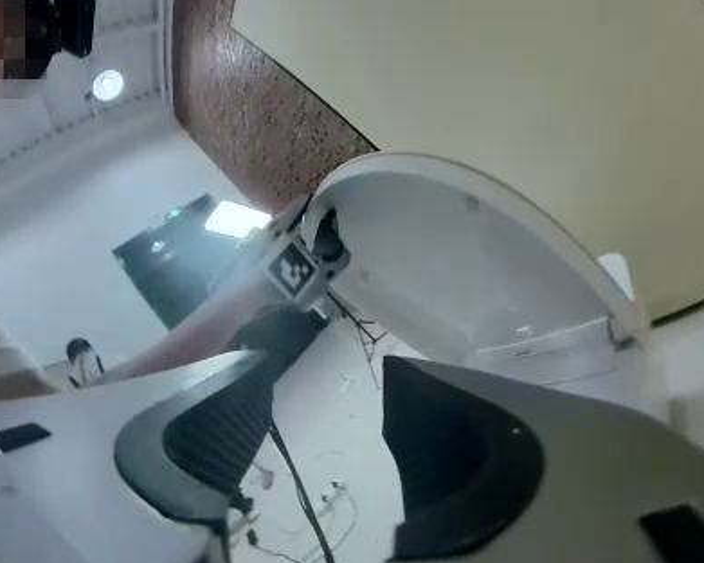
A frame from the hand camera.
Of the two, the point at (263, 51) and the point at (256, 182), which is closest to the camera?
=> The point at (263, 51).
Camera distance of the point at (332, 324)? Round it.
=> 4.4m.
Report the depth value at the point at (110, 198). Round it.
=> 3.3m.
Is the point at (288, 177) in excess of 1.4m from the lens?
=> Yes.
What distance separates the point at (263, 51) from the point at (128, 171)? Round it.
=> 4.7m.
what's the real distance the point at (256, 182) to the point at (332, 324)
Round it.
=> 2.6m.
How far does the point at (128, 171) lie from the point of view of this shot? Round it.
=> 3.5m.
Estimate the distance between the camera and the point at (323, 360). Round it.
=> 3.2m.
